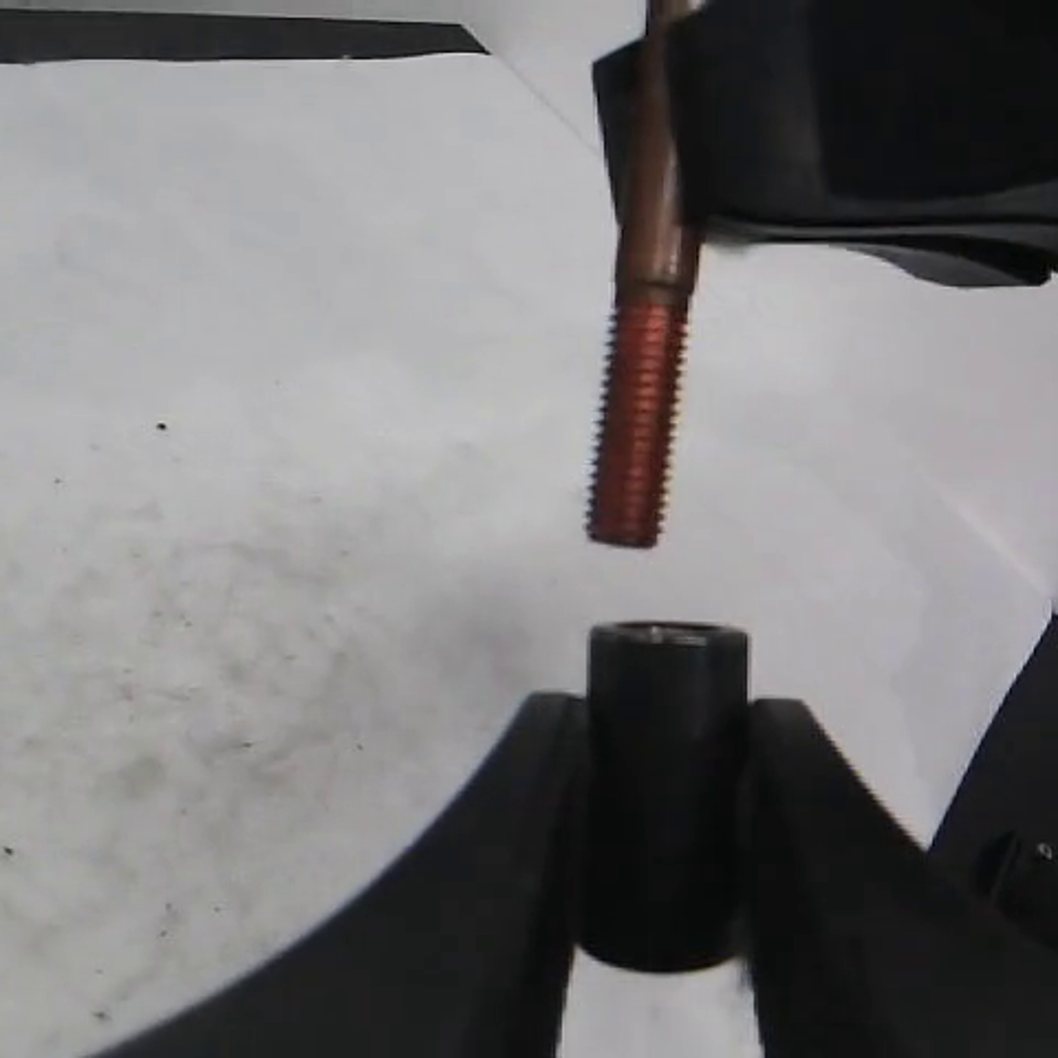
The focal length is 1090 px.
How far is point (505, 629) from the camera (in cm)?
47.6
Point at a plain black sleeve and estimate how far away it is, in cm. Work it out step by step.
Position in the image: (664, 772)
Edges: (661, 973), (669, 622)
Size in the image = √((669 − 661)² + (973 − 622)²) = 351 px
Physical size ≈ 3.4 cm
Depth = focal length × physical size ÷ size in the image = 1090 × 3.4 ÷ 351 = 10.6 cm
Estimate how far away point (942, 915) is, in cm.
7.6
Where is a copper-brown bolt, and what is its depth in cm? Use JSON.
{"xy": [664, 199], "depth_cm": 11.9}
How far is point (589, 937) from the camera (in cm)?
11.0
